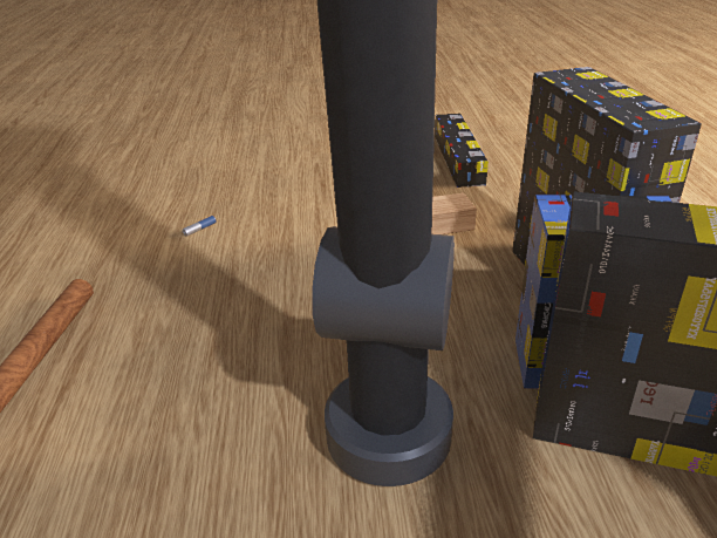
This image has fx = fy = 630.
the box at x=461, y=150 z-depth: 87.5 centimetres
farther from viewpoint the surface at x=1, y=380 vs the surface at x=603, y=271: The surface at x=1, y=380
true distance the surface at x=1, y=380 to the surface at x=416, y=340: 37.2 centimetres
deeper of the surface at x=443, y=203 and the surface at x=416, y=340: The surface at x=443, y=203
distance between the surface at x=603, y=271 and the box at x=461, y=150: 51.0 centimetres
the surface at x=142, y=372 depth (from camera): 57.4 centimetres
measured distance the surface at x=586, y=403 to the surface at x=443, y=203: 35.9 centimetres
